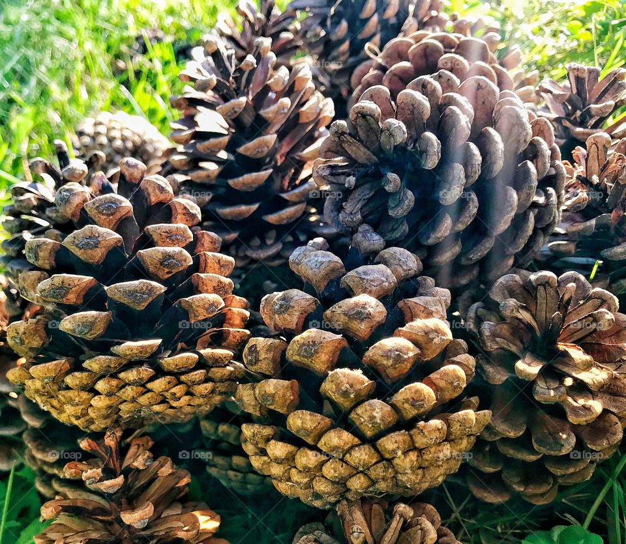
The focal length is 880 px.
Work out how far the large pine cone at (128, 307) is from the camera's viewpoint. Give it in cm. -> 31.4 centimeters
Give me the width of the large pine cone at (128, 307), please. Give it in cm. -> 8.6 centimeters
